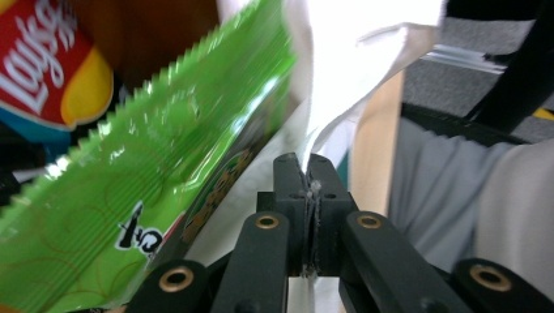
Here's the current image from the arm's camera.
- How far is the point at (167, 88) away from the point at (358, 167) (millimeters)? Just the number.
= 169
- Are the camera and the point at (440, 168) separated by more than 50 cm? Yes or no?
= No
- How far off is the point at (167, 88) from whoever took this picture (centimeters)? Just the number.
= 10.0
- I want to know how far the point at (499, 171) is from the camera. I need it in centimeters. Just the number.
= 31.9
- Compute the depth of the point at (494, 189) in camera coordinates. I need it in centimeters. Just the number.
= 31.0
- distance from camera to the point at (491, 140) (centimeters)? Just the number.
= 39.6
